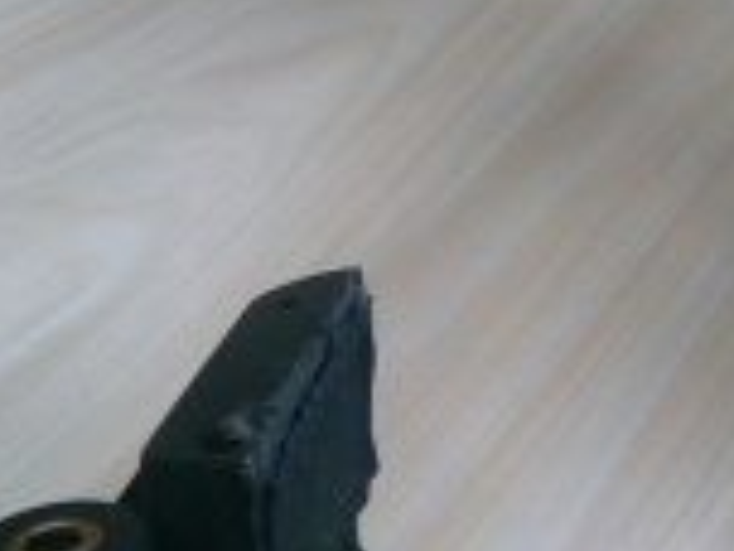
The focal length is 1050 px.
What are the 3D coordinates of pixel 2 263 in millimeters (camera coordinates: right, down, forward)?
(-79, -3, 249)

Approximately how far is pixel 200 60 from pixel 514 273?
0.337ft

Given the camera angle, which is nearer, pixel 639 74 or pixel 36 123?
pixel 36 123

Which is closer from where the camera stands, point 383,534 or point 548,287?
point 383,534

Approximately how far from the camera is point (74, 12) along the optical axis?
291 mm

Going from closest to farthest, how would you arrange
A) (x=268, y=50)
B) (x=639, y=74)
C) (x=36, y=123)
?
(x=36, y=123) < (x=268, y=50) < (x=639, y=74)

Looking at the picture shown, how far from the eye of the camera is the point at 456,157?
305 millimetres

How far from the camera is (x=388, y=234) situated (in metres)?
0.284

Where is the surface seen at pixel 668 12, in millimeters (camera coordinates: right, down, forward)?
(111, -97, 372)

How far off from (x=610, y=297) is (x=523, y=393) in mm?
46

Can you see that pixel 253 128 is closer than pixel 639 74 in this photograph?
Yes

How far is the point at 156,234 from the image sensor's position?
26.4 cm

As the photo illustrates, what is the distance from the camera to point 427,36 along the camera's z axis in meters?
0.327

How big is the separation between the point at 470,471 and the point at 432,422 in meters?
0.015

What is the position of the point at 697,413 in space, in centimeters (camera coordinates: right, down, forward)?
(9.3, 3.9, 28.4)

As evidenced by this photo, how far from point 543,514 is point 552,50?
0.524 feet

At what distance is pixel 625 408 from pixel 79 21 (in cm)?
17.7

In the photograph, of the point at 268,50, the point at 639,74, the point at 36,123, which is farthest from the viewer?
the point at 639,74

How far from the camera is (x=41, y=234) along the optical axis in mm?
255

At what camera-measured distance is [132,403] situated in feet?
0.789

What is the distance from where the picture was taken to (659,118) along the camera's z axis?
1.119 ft

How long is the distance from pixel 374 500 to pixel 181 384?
2.01 inches

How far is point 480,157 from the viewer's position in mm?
308
